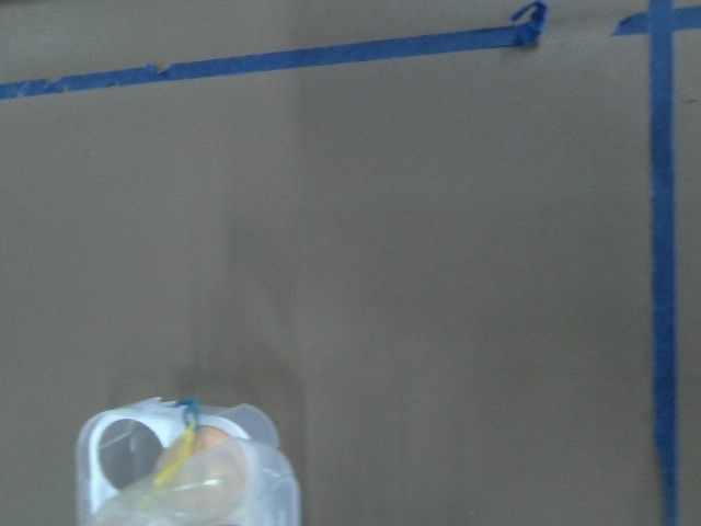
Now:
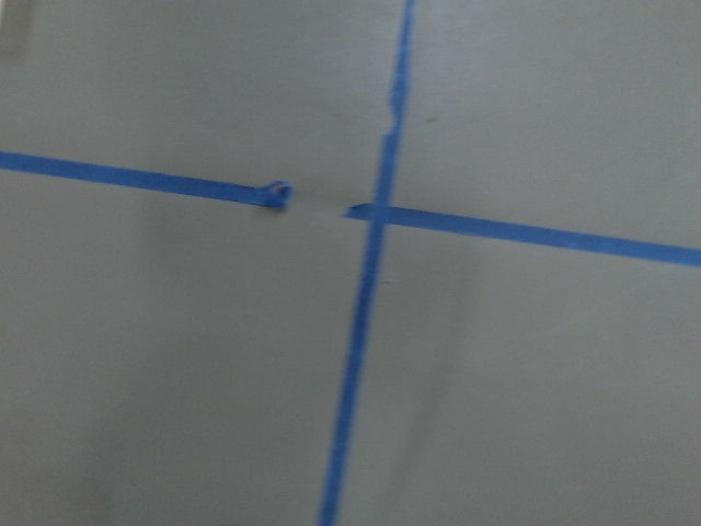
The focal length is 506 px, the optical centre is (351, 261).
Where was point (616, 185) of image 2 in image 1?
out of view
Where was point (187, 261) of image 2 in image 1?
[434, 125]
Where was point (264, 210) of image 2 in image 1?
[515, 50]
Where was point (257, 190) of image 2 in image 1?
[502, 29]
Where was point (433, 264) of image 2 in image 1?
out of view
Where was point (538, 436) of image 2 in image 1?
out of view
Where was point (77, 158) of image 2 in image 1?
[308, 45]
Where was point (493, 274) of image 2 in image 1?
out of view
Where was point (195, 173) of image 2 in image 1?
[429, 29]
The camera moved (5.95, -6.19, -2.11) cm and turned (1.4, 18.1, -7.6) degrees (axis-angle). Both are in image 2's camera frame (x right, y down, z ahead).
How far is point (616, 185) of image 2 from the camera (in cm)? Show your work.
Same point in image 1: out of view, so can't triangulate
Estimated depth ≈ 29.2 cm
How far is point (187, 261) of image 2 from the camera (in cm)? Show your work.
Same point in image 1: (434, 125)
Lens distortion: small
Without the rotation = (434, 125) rotated by (-1.4, -18.1, 7.6) degrees = (290, 141)
Parallax in y = 141 − 261 = -120 px
Pixels from centre = 141 − 261 = -120 px
Depth = (focal length × move down − pixels from centre × move ahead) ÷ parallax = (506 × (-6.19) − (-120) × (-2.11)) ÷ (-120) = (-3132.14 − 253.2) ÷ (-120) = -3385.34 ÷ (-120) = 28.2 cm
